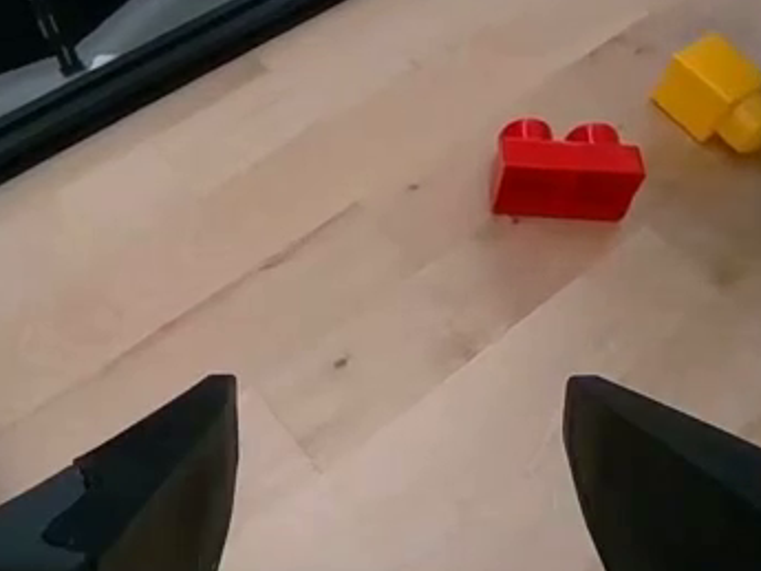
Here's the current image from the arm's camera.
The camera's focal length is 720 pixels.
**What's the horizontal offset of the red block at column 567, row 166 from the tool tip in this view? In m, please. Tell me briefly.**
Roughly 0.093 m to the right.

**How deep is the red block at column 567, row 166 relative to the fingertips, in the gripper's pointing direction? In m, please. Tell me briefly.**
Roughly 0.225 m.

